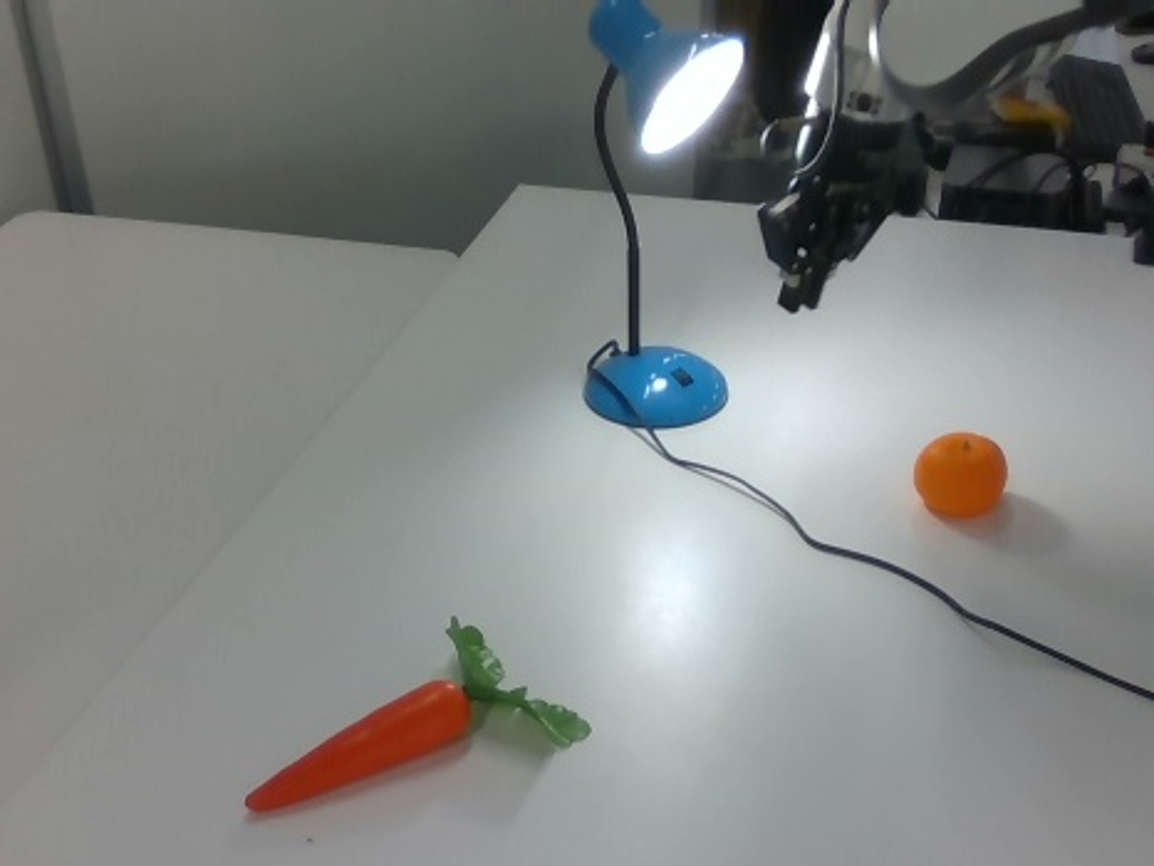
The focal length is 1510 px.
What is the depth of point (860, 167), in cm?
117.3
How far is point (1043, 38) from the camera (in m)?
0.96
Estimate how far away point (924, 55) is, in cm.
99.0
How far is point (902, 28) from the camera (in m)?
0.99
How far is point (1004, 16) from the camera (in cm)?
96.0
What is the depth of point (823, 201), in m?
1.21
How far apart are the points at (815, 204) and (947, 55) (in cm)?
23.0
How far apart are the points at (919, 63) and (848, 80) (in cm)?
13.9
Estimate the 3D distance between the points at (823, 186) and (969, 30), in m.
0.23
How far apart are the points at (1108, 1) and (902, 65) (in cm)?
13.2
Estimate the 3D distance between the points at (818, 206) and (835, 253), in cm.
6.0
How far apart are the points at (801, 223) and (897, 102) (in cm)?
12.5
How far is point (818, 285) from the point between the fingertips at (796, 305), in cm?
2.6
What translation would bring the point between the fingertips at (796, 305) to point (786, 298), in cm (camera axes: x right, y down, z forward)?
-1.3, -0.2, -2.3
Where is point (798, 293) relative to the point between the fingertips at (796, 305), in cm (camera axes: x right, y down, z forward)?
-0.3, -0.5, -2.7
